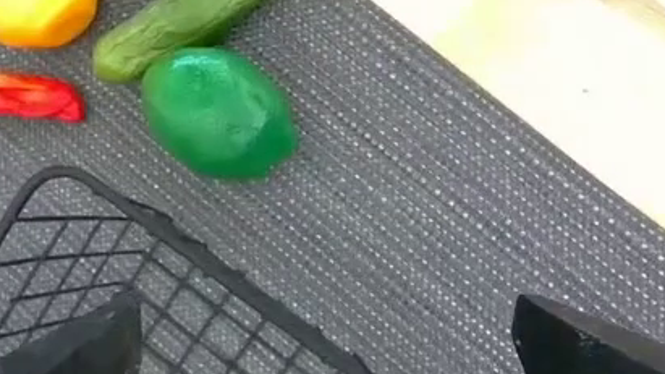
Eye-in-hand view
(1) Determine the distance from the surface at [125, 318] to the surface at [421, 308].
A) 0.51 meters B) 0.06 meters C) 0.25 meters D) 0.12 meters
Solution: C) 0.25 meters
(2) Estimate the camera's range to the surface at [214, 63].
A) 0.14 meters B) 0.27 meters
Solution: B) 0.27 meters
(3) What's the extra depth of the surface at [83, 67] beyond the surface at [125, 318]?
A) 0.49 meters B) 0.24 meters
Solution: B) 0.24 meters
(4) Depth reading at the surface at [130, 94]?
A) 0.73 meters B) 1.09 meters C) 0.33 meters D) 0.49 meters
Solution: C) 0.33 meters
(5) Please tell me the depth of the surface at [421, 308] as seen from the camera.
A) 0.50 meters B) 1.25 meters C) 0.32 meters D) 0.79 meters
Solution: C) 0.32 meters
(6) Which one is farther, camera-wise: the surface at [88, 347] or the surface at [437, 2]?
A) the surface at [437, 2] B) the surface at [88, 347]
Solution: A) the surface at [437, 2]
